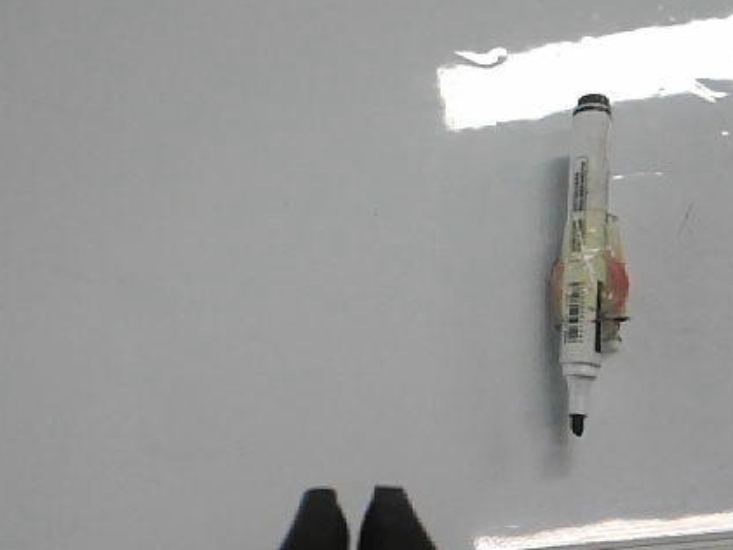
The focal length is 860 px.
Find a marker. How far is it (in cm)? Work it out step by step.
Pixel: (585, 263)
Endpoints: (587, 94), (594, 381)
Size in the image = sqrt((594 - 587)^2 + (381 - 94)^2) = 287 px
Actual size ≈ 11.8 cm
Distance from the camera = focal length * actual size / size in the image = 860 * 11.8 / 287 = 35.4 cm
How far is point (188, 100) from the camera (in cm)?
38.8
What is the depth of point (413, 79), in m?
0.384
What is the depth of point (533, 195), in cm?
36.2
